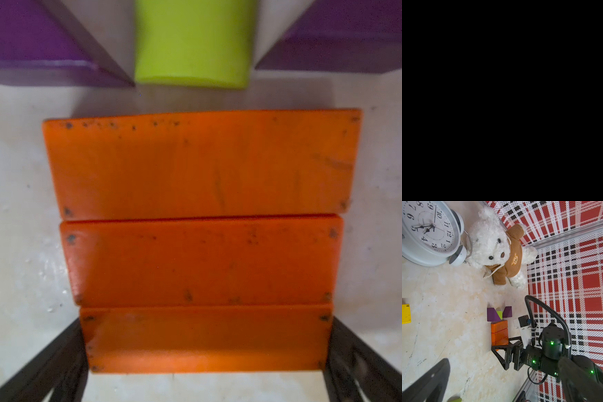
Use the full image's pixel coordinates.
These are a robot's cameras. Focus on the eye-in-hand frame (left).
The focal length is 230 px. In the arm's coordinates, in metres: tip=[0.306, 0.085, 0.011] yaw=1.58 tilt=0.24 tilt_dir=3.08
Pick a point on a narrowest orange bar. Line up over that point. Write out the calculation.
Narrowest orange bar: pixel (204, 338)
Where the gripper would land: (200, 329)
Offset right in the picture ≈ 0.001 m
Offset up in the picture ≈ 0.006 m (measured in the arm's xy plane; from this camera angle, the point appears below the landing spot)
Picture right, in the arm's axes = (cos(yaw), sin(yaw)) = (cos(1.58), sin(1.58)) = (-0.009, 1.000)
Picture up, in the arm's axes = (-sin(yaw), cos(yaw)) = (-1.000, -0.009)
Move = offset right * picture right + offset up * picture up = 0.001 * (-0.009, 1.000) + 0.006 * (-1.000, -0.009) = (-0.006, 0.001) m
Target = tip + move = (0.306, 0.085) + (-0.006, 0.001) = (0.300, 0.086) m
Length of the move = sqrt((-0.006)^2 + 0.001^2) = 0.006 m
Lined up already (within 0.02 m)? 0.006 < 0.02, so yes
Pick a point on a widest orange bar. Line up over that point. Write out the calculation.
Widest orange bar: pixel (201, 165)
Where the gripper would land: (200, 329)
Offset right in the picture ≈ -0.001 m
Offset up in the picture ≈ 0.064 m
Picture right, in the arm's axes = (cos(yaw), sin(yaw)) = (cos(1.58), sin(1.58)) = (-0.009, 1.000)
Picture up, in the arm's axes = (-sin(yaw), cos(yaw)) = (-1.000, -0.009)
Move = offset right * picture right + offset up * picture up = -0.001 * (-0.009, 1.000) + 0.064 * (-1.000, -0.009) = (-0.064, -0.002) m
Target = tip + move = (0.306, 0.085) + (-0.064, -0.002) = (0.242, 0.083) m
Length of the move = sqrt((-0.064)^2 + (-0.002)^2) = 0.064 m
Lined up already (within 0.02 m)? 0.064 >= 0.02, so no
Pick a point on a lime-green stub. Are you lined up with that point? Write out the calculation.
Lime-green stub: pixel (191, 39)
Where the gripper would land: (200, 329)
Offset right in the picture ≈ -0.004 m
Offset up in the picture ≈ 0.094 m
Picture right, in the arm's axes = (cos(yaw), sin(yaw)) = (cos(1.58), sin(1.58)) = (-0.009, 1.000)
Picture up, in the arm's axes = (-sin(yaw), cos(yaw)) = (-1.000, -0.009)
Move = offset right * picture right + offset up * picture up = -0.004 * (-0.009, 1.000) + 0.094 * (-1.000, -0.009) = (-0.094, -0.005) m
Target = tip + move = (0.306, 0.085) + (-0.094, -0.005) = (0.212, 0.080) m
Length of the move = sqrt((-0.094)^2 + (-0.005)^2) = 0.094 m
Lined up (within 0.02 m)? 0.094 >= 0.02, so no
